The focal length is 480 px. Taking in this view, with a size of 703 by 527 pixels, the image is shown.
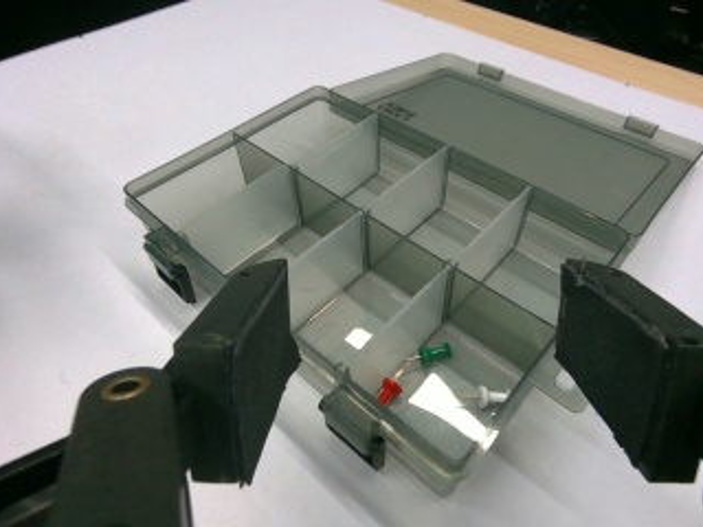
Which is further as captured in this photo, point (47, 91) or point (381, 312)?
point (47, 91)

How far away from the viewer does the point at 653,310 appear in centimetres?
7.3

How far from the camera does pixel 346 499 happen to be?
6.81 inches

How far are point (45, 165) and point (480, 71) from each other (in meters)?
0.309

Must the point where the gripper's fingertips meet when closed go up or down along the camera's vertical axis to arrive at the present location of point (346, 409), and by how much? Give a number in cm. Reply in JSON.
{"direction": "down", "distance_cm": 4.1}

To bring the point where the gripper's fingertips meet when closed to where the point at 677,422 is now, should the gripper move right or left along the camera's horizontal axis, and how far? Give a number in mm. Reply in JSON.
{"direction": "right", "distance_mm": 31}

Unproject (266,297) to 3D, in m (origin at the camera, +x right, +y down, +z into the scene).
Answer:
(-0.015, 0.006, 0.084)

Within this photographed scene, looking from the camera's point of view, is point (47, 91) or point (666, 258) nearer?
point (666, 258)

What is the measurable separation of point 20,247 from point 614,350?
29.4 cm

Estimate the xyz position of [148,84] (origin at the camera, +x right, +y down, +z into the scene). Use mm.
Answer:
(-157, -139, 381)

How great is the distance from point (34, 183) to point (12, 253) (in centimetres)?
6.0

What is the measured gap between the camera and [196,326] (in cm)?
7.5

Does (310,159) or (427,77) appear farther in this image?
(427,77)

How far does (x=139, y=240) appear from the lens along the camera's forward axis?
0.268 m

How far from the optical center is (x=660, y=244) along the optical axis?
0.798ft

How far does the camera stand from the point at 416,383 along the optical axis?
20.0 centimetres

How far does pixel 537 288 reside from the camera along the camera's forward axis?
0.227m

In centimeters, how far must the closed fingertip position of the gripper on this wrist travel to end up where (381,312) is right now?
11.5

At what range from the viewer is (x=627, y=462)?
6.84 inches

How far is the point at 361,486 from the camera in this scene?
0.576ft

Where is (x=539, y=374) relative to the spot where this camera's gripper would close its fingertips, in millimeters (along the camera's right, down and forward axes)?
(49, 30, 50)

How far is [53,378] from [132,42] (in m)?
0.330

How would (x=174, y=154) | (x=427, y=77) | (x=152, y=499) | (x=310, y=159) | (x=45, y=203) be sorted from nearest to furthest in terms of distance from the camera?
(x=152, y=499), (x=310, y=159), (x=45, y=203), (x=174, y=154), (x=427, y=77)

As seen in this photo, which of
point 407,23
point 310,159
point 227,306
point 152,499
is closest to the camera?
point 152,499

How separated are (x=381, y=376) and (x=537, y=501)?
7.2cm

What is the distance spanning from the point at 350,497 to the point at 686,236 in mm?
221

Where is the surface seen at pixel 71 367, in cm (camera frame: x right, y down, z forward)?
(-12.2, 4.6, 21.7)
